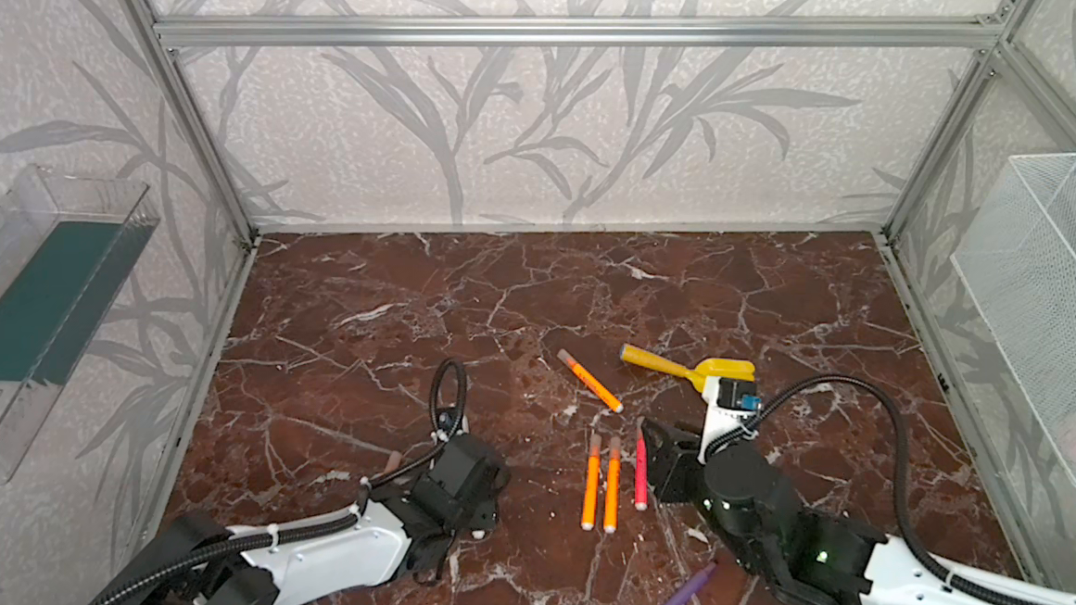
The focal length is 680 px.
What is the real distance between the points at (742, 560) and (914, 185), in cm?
84.5
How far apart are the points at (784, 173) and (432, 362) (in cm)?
69.2
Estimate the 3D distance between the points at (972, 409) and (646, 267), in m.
0.553
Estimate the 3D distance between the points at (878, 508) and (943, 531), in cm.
8.3
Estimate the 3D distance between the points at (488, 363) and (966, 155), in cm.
83.4
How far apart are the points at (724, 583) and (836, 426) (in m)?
0.299
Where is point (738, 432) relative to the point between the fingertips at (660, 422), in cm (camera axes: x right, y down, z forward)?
5.5, -1.6, -12.8
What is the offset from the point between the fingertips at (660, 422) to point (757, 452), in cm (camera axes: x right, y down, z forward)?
5.2, -1.2, -19.5
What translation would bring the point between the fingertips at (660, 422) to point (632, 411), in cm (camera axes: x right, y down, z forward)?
-0.6, 2.3, 20.2
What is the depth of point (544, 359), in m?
1.063
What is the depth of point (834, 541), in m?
0.595
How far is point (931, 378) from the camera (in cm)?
105.2
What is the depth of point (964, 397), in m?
1.077
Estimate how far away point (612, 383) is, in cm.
103.4
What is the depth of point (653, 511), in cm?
90.5
